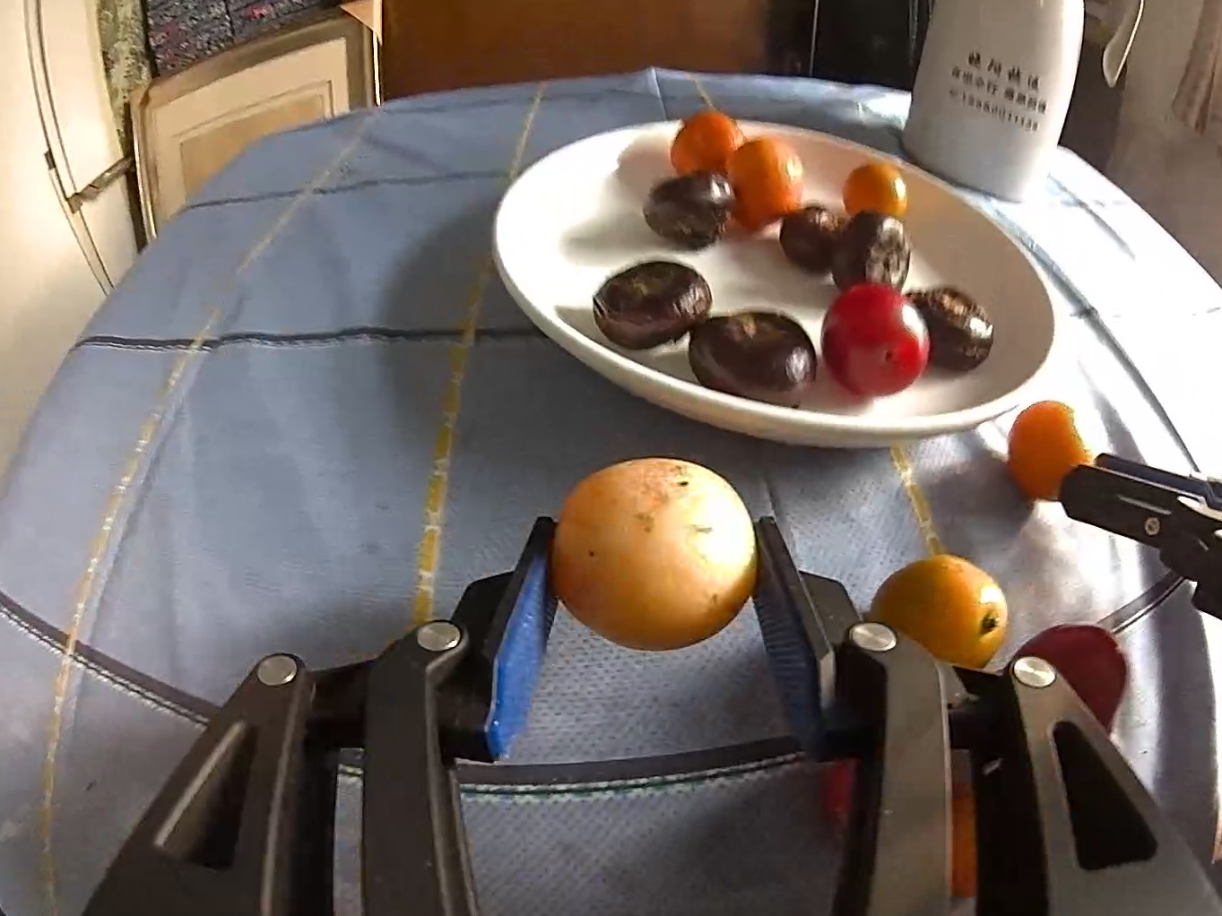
will need to grip the big yellow fruit at (654, 545), how wide is it
Measure in inches.
1.6
Along the viewing direction, how far away is the orange fruit at (1047, 448), in inches?
6.2
Find the distance between the white jug at (1008, 23) and the camera. Measure in inches.
11.0
